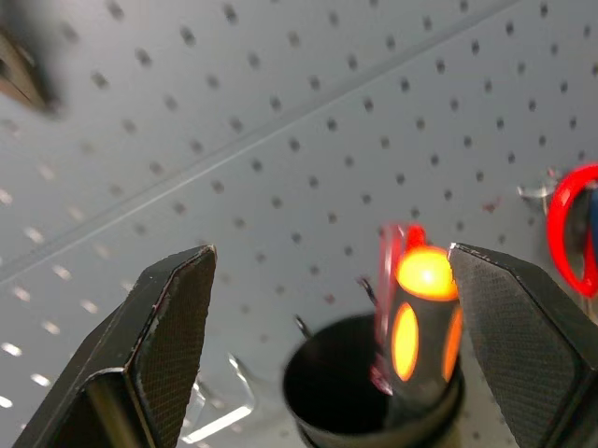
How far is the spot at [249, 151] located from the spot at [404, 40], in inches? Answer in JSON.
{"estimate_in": 4.7}

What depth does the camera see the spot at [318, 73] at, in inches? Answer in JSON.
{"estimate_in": 8.9}

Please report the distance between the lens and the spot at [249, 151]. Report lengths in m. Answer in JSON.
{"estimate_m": 0.230}

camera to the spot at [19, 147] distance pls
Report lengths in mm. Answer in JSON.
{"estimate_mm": 208}

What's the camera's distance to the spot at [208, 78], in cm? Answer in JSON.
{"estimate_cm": 21.6}

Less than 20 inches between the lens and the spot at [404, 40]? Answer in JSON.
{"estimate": true}

